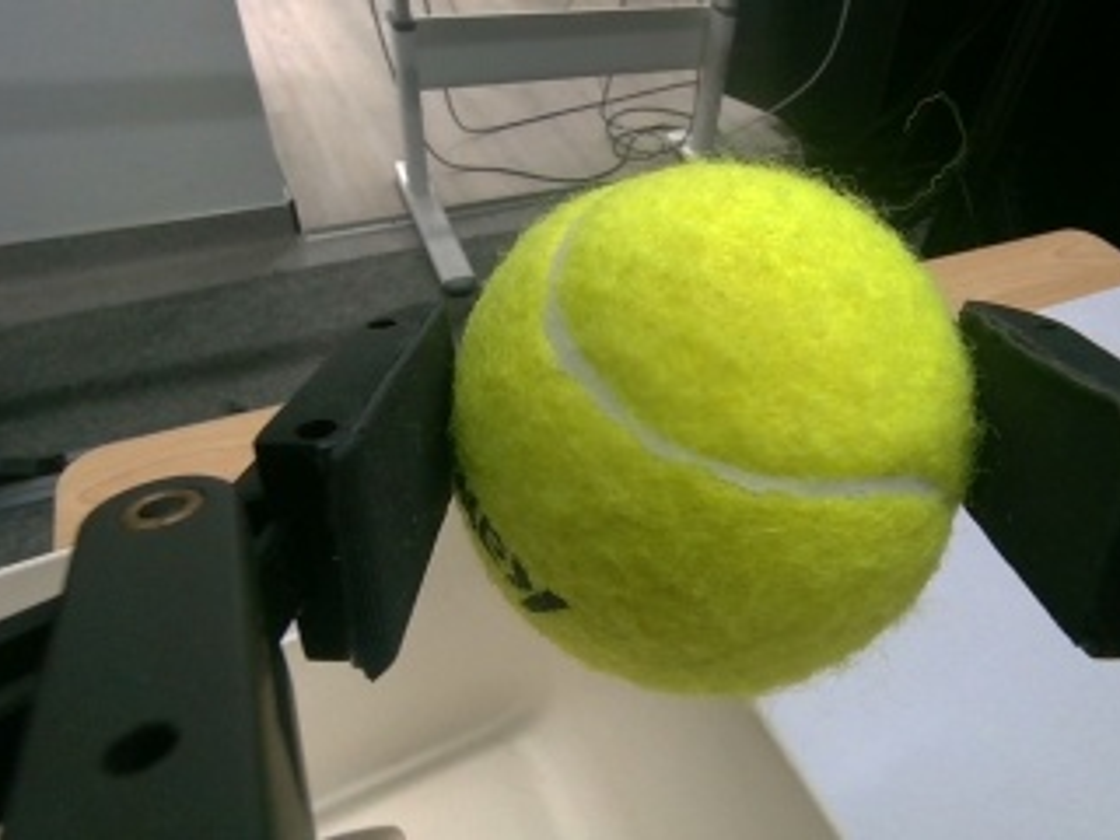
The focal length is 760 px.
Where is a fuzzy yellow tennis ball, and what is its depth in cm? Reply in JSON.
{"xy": [712, 390], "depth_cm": 6.3}
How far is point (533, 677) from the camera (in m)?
0.285
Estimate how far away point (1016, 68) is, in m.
1.401
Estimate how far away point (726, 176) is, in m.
0.075
